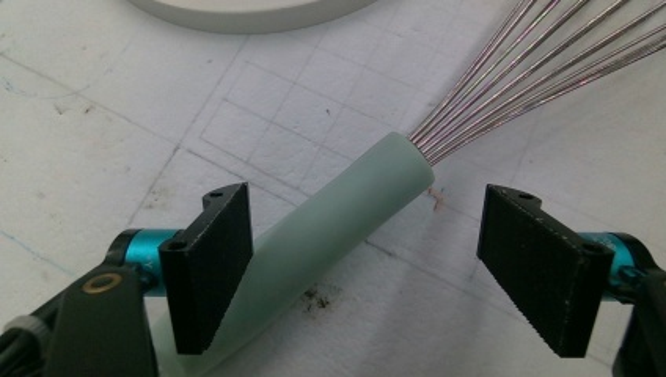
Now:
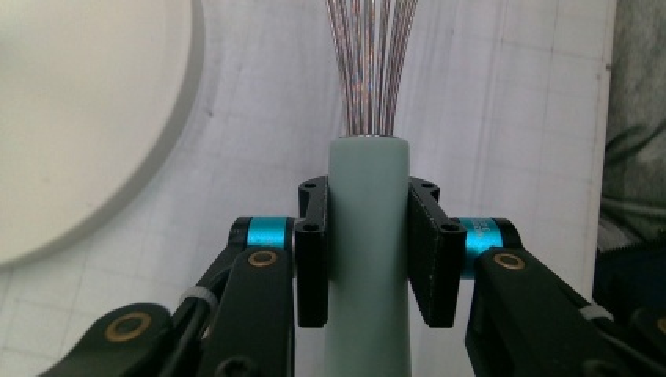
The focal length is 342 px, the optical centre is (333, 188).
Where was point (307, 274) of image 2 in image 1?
on the gripper
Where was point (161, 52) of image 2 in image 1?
out of view
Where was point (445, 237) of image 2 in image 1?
on the gripper
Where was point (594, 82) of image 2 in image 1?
out of view
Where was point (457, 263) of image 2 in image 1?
on the gripper
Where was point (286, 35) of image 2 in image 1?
out of view
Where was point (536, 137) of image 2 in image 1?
out of view
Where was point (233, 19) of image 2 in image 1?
out of view
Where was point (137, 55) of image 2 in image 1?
out of view
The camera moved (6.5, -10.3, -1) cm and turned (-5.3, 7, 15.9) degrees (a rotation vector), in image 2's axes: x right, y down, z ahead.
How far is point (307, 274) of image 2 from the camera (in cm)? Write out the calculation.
In image 1: it moves with the camera, so can't triangulate
Estimated depth ≈ 6.8 cm
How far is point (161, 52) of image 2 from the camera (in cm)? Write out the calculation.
In image 1: out of view, so can't triangulate
Estimated depth ≈ 14.9 cm
